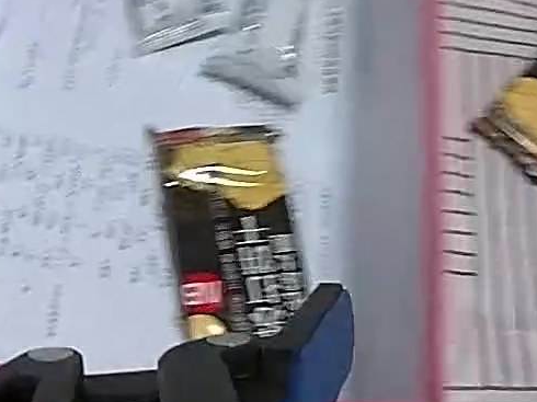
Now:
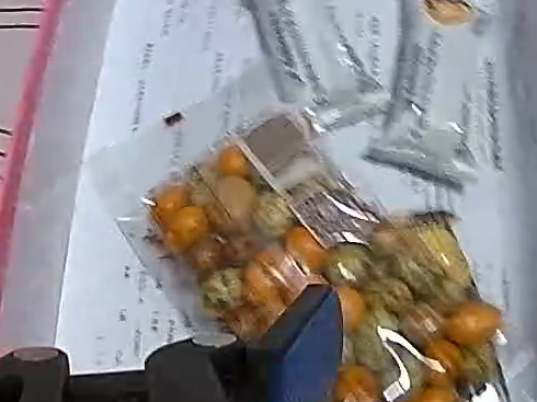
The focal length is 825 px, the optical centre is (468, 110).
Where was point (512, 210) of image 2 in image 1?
[340, 132]
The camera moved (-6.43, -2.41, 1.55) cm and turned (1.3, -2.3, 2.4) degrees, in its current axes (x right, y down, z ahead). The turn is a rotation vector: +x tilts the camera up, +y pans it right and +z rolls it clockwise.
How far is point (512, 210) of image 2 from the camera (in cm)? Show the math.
Same point in image 1: (340, 132)
Lens distortion: small
Corrected for the turn = (340, 132) rotated by (-1.3, 2.3, -2.4) degrees = (375, 155)
Disparity in x = 375 - 512 = -137 px
Pixels from centre = 375 - 468 = -93 px
Depth = (focal length * move right - pixels from centre * move ahead) / disparity = (825 * (-6.43) - (-93) * 1.55) / (-137) = (-5304.75 - (-144.15)) / (-137) = -5160.6 / (-137) = 37.7 cm
